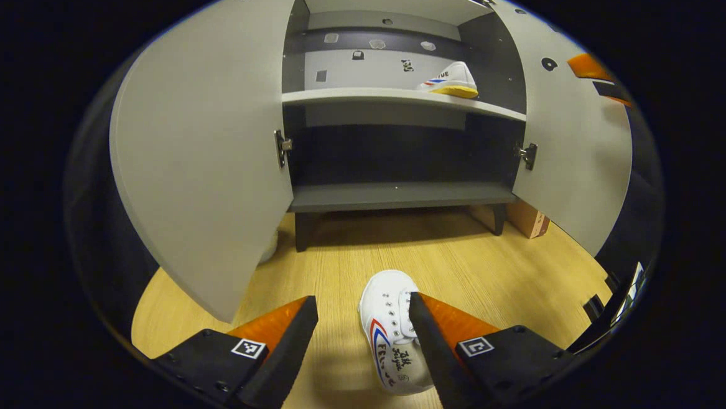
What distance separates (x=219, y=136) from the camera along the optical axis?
0.423 ft

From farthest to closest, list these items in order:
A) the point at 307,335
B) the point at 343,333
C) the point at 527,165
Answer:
the point at 527,165, the point at 343,333, the point at 307,335

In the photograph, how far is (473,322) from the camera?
0.085 m

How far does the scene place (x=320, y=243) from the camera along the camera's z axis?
1.347 feet

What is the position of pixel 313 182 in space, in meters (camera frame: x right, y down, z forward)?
(-0.103, -0.054, 0.406)

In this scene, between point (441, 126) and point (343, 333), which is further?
point (441, 126)

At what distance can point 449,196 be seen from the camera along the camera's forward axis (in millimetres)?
342

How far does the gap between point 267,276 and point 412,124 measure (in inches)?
23.75

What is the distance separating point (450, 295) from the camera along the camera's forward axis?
27.6 centimetres

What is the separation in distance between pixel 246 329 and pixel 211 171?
0.443 feet

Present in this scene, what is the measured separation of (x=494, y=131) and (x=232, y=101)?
59.2 cm

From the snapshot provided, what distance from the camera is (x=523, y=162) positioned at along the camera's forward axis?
0.329 meters

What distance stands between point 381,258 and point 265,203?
0.242m

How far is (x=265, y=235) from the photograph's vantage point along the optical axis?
230 mm

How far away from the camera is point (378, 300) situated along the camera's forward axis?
9.27 inches

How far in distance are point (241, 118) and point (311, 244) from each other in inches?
12.52

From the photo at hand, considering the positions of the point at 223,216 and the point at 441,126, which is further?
the point at 441,126

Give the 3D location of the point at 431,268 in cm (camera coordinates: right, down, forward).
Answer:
(12.8, 13.5, 33.7)

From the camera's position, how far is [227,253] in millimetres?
146

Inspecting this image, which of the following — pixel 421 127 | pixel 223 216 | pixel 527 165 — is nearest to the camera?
pixel 223 216

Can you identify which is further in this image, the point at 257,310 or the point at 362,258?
the point at 362,258

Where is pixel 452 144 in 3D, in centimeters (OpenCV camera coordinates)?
(30.6, -23.3, 60.4)

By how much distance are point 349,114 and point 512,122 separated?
0.446 metres
